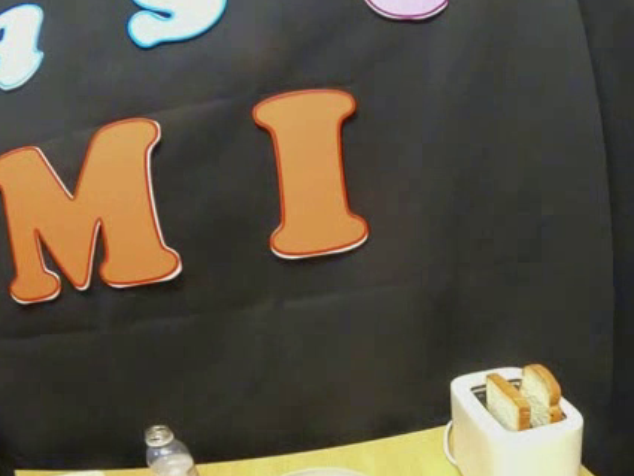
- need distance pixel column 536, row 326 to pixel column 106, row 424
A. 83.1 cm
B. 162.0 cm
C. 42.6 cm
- A
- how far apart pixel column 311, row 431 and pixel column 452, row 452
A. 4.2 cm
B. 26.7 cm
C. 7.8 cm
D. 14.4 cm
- B
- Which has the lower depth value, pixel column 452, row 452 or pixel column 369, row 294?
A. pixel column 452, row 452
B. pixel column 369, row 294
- A
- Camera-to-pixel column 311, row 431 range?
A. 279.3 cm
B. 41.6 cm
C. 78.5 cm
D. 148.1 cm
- C
